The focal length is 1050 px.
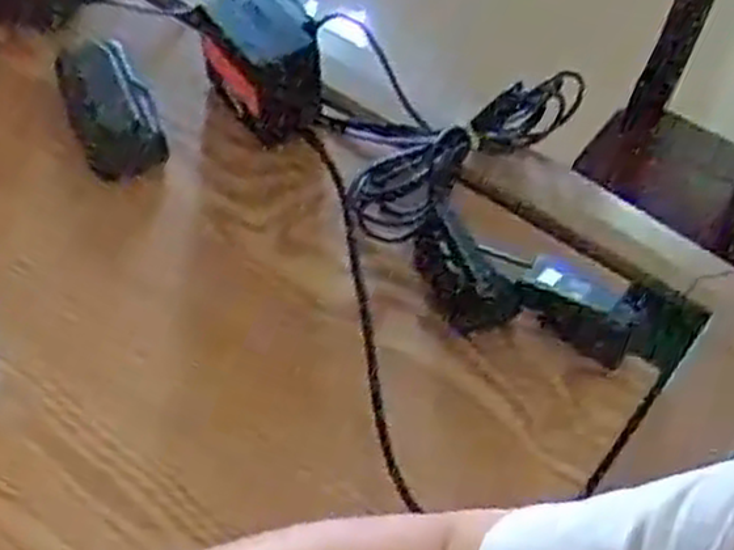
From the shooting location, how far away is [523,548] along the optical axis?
41.0cm

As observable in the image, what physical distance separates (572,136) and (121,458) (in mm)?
377

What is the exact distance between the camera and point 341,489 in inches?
21.59

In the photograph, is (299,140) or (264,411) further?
(299,140)

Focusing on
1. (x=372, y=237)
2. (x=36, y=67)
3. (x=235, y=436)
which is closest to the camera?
(x=235, y=436)

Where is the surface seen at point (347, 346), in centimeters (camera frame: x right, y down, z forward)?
(-1.1, 4.1, 60.0)

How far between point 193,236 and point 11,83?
0.172 m

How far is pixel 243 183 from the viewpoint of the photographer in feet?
2.174

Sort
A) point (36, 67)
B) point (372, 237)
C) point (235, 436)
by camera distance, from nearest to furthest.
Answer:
point (235, 436) → point (372, 237) → point (36, 67)

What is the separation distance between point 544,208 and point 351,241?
0.412 ft

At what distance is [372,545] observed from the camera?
443mm

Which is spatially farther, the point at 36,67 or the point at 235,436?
the point at 36,67

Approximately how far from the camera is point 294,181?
0.655 meters

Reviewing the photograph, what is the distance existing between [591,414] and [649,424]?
0.034 meters

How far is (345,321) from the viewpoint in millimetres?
608

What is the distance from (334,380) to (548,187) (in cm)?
19.6

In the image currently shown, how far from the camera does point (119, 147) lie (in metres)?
0.670

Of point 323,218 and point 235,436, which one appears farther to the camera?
point 323,218

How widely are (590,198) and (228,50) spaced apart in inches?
9.86

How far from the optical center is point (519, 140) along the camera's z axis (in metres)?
0.689

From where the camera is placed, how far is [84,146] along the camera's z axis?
66.9cm

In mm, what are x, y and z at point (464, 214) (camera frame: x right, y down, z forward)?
(58, -36, 627)

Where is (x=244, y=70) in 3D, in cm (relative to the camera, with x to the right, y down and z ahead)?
(-7.6, -12.8, 65.3)
